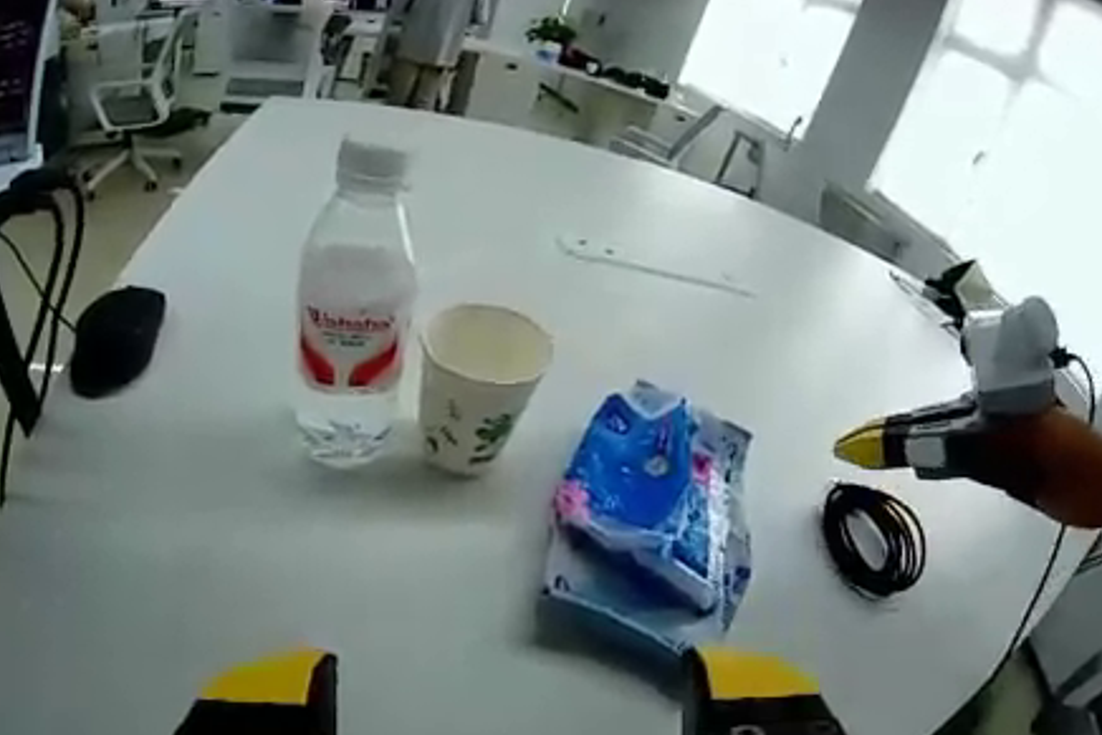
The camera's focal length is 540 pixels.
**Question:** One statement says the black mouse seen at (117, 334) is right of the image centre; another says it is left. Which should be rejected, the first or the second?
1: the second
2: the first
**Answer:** 2

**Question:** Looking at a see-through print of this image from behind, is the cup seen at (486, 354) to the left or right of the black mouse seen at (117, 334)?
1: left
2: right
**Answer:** 1

